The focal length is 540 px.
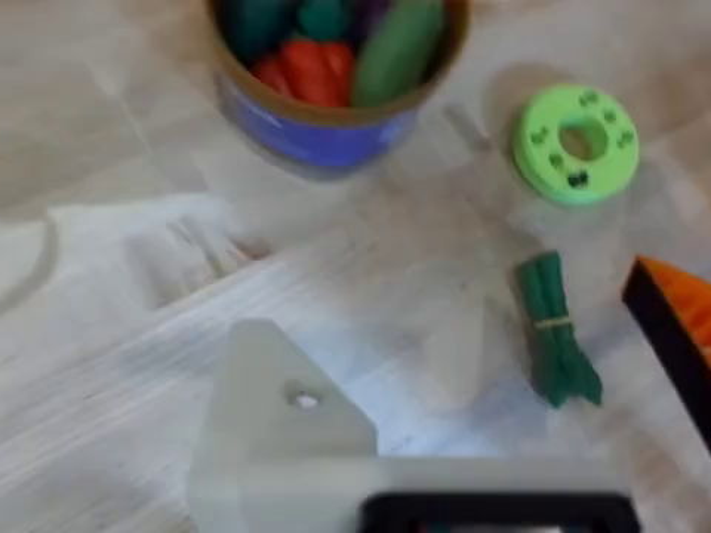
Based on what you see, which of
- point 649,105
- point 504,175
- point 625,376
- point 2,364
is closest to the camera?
point 2,364

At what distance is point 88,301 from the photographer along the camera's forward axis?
0.317 meters

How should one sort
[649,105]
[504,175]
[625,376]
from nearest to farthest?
1. [625,376]
2. [504,175]
3. [649,105]

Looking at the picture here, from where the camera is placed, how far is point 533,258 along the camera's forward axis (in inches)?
13.84

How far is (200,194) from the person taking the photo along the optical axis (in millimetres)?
348

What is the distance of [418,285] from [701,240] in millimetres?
226

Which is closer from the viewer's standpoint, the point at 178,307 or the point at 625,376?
the point at 178,307

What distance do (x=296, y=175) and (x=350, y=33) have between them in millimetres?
94

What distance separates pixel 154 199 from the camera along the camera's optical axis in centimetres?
34.3

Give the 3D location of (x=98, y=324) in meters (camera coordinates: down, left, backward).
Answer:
(0.033, 0.147, -0.314)

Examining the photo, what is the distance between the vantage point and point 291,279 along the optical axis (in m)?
0.337

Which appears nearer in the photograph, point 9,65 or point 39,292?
point 39,292

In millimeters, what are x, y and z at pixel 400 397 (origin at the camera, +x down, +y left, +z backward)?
(79, -27, -324)

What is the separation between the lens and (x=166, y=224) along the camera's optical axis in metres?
0.339

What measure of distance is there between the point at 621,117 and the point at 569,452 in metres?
0.240

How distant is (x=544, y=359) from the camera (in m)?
0.332

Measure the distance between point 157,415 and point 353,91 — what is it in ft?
0.688

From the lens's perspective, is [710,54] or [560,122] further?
[710,54]

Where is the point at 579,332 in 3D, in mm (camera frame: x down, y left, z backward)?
(44, -151, -357)

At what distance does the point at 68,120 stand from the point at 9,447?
0.652 ft

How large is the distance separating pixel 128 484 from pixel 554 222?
1.029 feet

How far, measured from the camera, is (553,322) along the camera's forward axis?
1.088 ft

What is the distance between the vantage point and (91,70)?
36.6cm
